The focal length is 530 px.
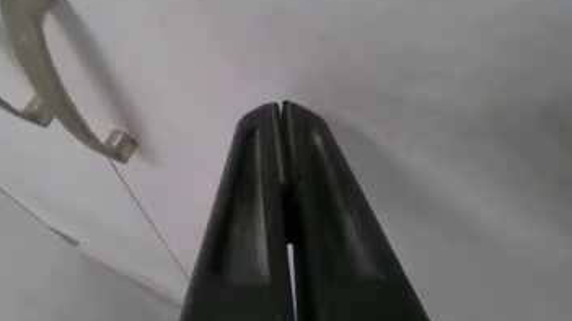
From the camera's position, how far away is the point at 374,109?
0.14m

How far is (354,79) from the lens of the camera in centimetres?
13.6

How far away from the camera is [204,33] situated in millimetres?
149

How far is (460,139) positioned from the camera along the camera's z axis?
13.9 cm

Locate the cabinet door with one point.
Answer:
[491,70]

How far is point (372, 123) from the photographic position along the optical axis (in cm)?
15.0
